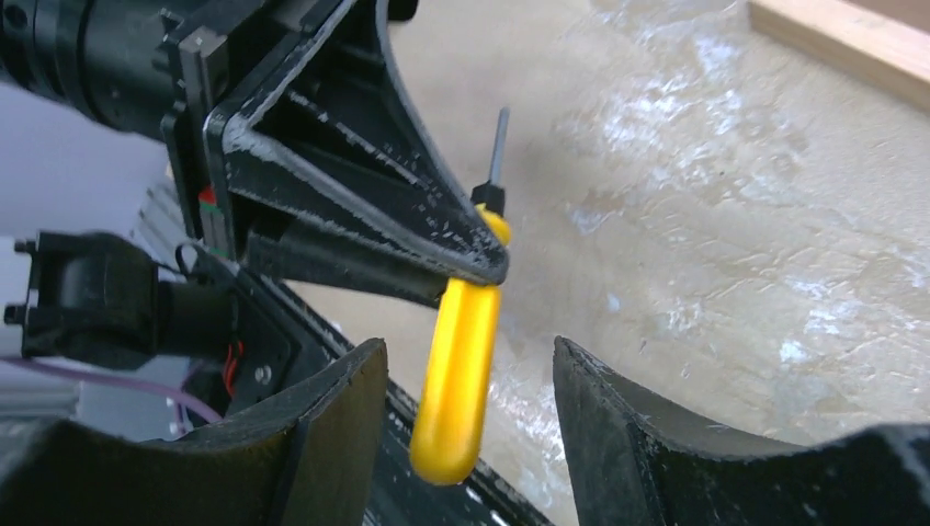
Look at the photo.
Which direction and how far sideways to align the fingertips with the yellow screwdriver seen at (458,362)? Left 0.2cm.
camera to the yellow screwdriver seen at (458,362) distance pls 12.6cm.
